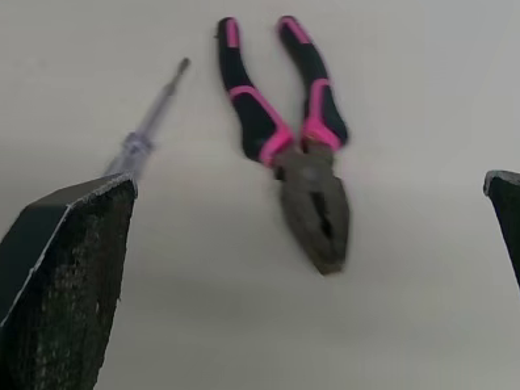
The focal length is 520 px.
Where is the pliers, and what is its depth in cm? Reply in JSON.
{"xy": [315, 204], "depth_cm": 21.1}
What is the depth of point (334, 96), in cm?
25.5
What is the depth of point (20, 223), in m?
0.070
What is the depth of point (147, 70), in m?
0.270
